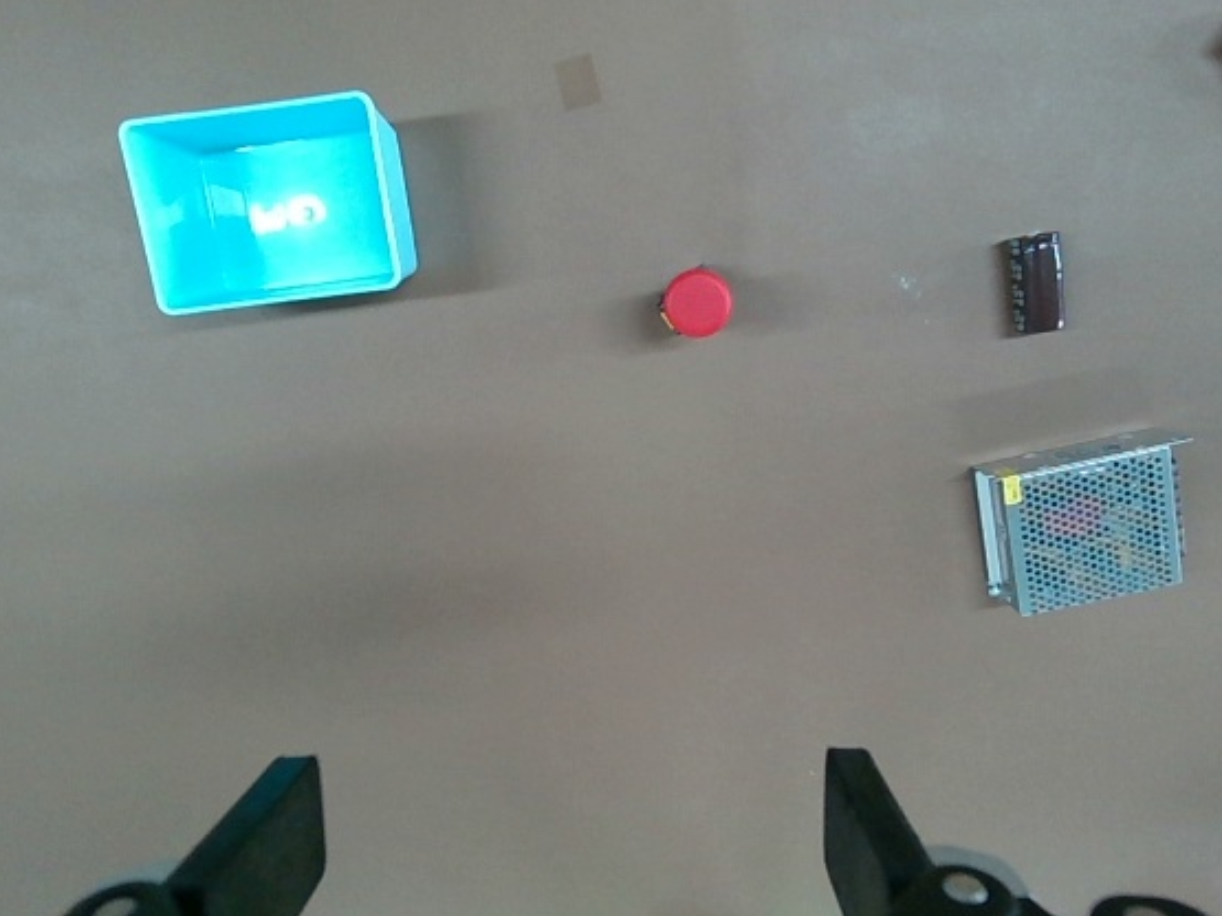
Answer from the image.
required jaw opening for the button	4.2 cm
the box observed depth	54.7 cm
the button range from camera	48.9 cm
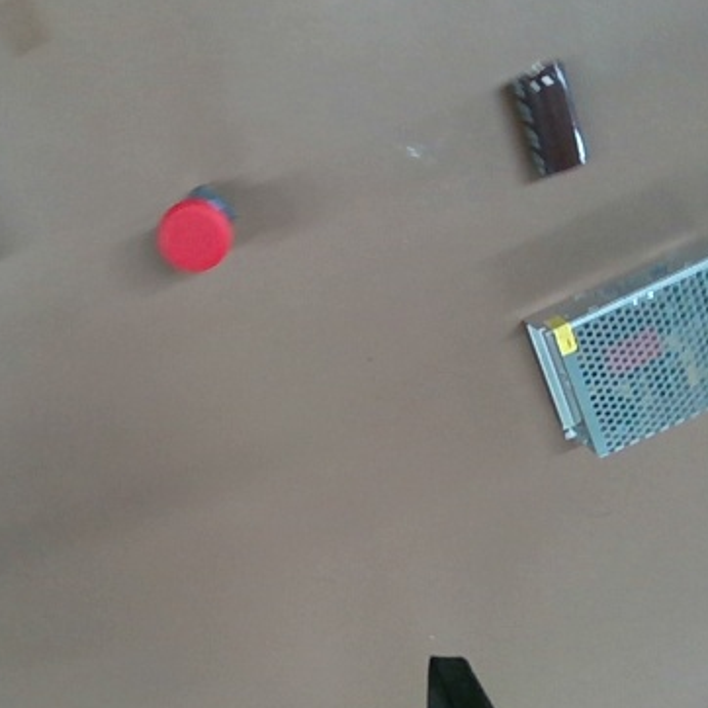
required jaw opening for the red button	4.4 cm
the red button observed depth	40.9 cm
